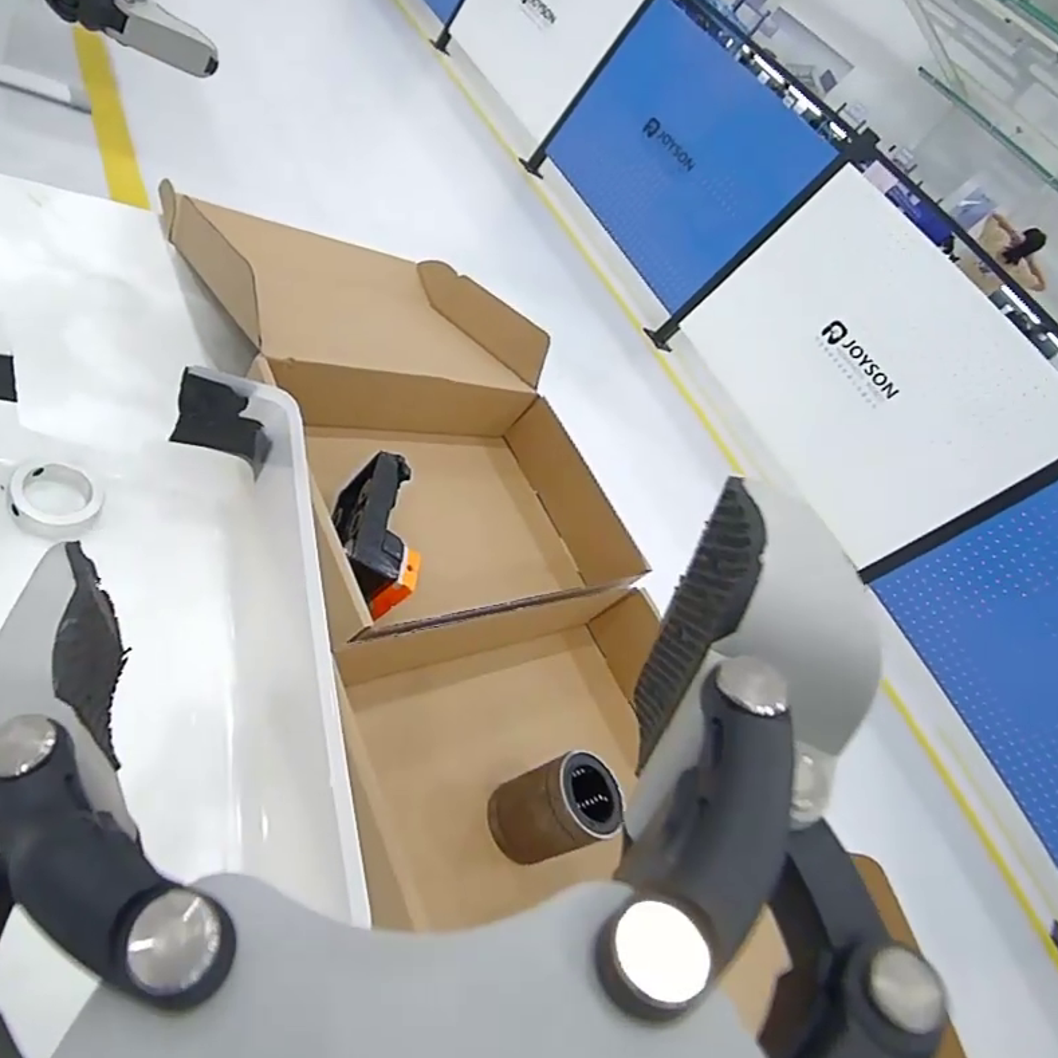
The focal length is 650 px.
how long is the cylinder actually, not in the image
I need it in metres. 0.083
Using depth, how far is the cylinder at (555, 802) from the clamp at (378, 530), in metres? 0.193
